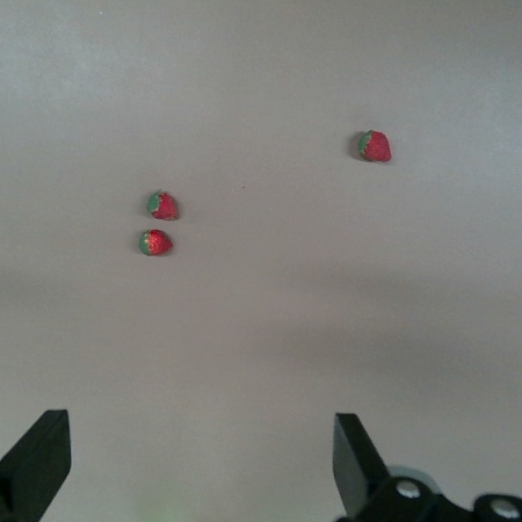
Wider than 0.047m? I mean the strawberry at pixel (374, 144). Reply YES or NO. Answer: NO
